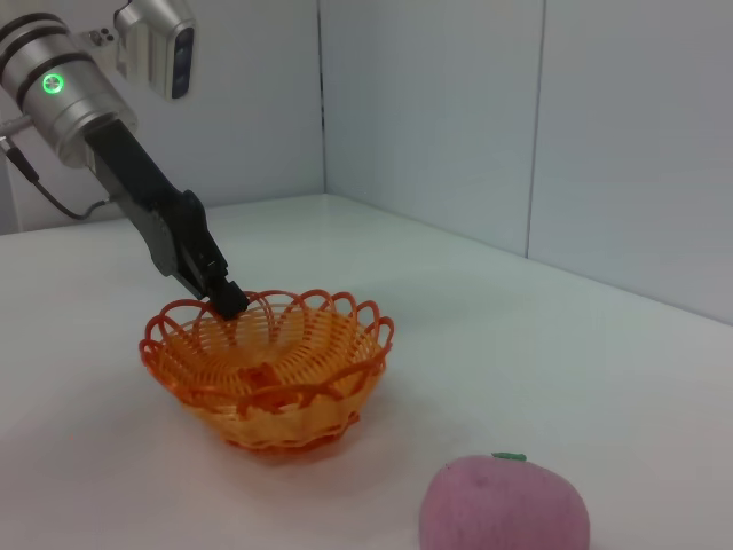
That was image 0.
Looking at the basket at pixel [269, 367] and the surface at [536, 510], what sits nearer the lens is the surface at [536, 510].
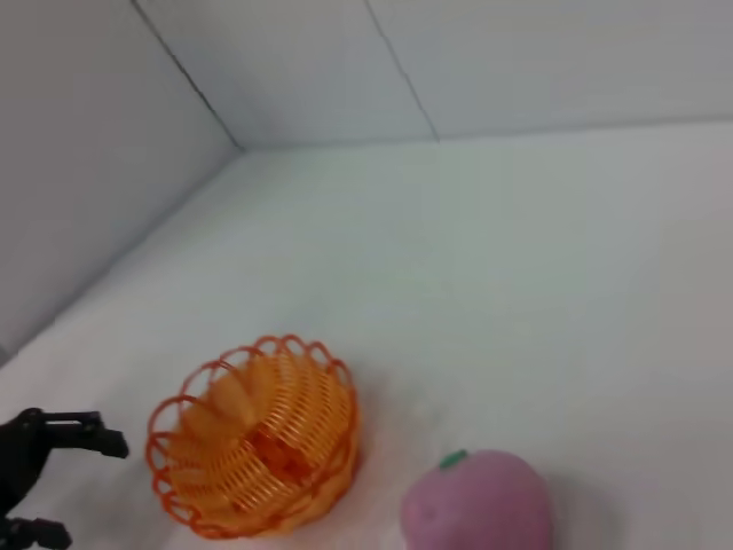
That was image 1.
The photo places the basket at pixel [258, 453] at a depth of 0.43 metres.
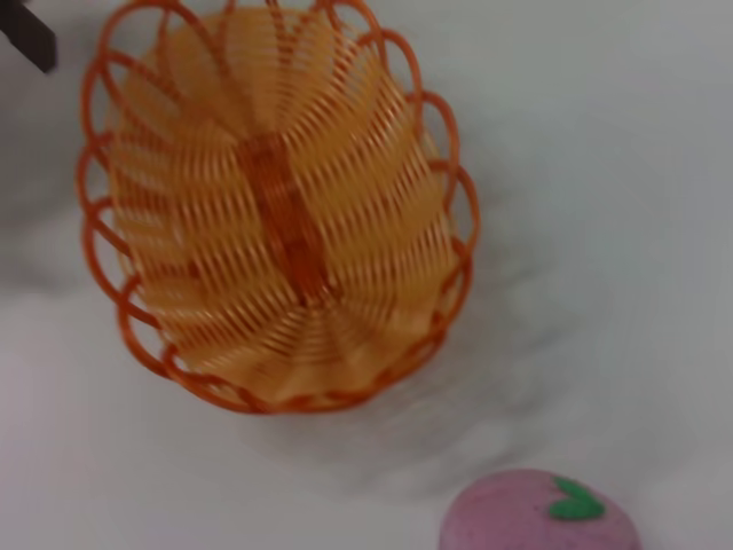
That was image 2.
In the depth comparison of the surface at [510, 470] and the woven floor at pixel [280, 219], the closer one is the surface at [510, 470].
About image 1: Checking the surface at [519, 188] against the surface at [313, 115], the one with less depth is the surface at [519, 188].
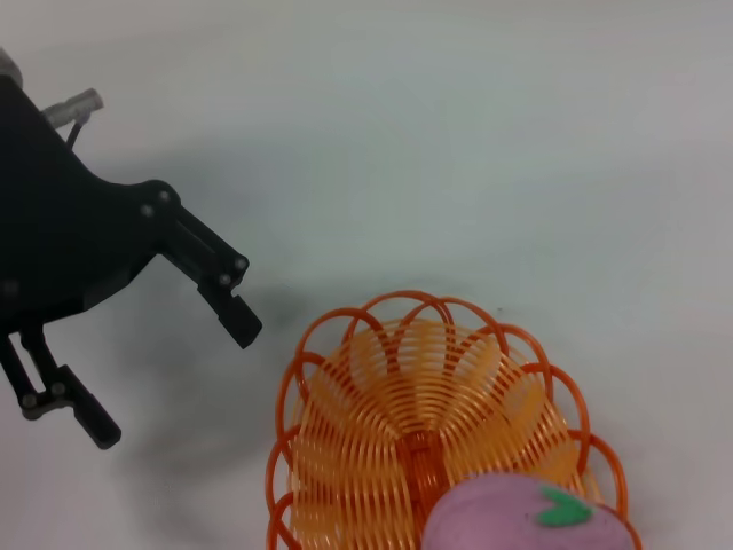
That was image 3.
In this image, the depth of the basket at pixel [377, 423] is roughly 0.29 metres.
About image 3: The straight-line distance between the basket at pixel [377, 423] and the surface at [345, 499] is 0.04 metres.
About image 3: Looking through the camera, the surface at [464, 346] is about 0.30 metres away.
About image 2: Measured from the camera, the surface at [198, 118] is 0.27 metres away.
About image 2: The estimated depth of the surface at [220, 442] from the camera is 0.24 metres.
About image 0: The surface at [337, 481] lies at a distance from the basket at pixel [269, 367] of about 0.11 metres.
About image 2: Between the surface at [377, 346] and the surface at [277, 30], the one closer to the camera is the surface at [377, 346].
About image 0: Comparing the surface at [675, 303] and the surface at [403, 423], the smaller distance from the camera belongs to the surface at [403, 423].
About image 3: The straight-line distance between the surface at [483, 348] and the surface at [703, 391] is 0.10 metres.
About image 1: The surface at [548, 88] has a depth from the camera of 0.53 metres.
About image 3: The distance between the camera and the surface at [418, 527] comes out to 0.27 metres.
